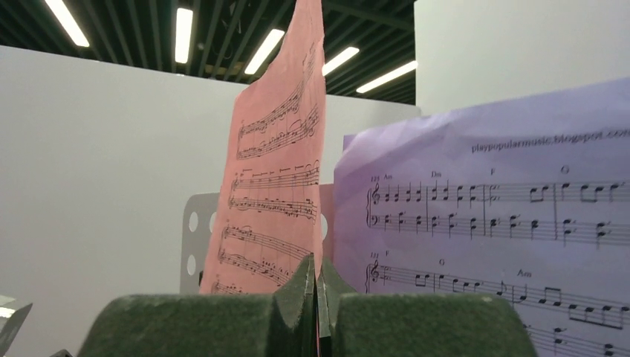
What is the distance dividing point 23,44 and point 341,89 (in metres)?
3.018

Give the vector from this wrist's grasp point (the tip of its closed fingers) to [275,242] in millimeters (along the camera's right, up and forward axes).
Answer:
(-20, 7, 13)

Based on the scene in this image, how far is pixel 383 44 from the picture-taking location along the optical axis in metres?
2.857

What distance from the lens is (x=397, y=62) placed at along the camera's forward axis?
3.175 meters

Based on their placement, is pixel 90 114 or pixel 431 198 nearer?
pixel 431 198

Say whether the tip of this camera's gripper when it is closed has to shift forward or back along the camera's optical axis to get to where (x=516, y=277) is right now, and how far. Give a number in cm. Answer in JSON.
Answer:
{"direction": "back", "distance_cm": 2.2}

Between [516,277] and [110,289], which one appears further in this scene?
[110,289]

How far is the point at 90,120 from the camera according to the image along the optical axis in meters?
0.552

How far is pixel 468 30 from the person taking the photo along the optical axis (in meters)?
0.661

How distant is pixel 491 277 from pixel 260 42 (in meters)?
2.917

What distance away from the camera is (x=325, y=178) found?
69.7cm

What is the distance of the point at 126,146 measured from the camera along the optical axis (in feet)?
1.890

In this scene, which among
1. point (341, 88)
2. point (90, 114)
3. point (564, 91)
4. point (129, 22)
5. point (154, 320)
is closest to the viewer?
point (154, 320)

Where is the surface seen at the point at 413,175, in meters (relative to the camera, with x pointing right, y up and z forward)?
(0.046, 0.004, 0.160)

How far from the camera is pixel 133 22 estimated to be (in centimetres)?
243.0

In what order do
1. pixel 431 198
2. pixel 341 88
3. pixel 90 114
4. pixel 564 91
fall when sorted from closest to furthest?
1. pixel 564 91
2. pixel 431 198
3. pixel 90 114
4. pixel 341 88

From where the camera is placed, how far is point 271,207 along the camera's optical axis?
0.163 metres

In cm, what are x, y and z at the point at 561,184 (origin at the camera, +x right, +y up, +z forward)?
(8.8, -0.1, 11.7)

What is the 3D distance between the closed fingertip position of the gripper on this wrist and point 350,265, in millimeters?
41

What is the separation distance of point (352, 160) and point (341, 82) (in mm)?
3699

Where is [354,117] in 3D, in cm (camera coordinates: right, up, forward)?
(7.6, 14.5, 72.8)

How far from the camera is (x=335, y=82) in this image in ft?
12.143

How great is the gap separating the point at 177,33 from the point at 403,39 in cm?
186.6

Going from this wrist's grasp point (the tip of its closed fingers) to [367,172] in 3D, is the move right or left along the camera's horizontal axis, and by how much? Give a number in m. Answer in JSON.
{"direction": "right", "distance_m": 0.028}

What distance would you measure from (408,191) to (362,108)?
60.2 cm

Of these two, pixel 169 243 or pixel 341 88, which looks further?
pixel 341 88

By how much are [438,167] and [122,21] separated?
10.102ft
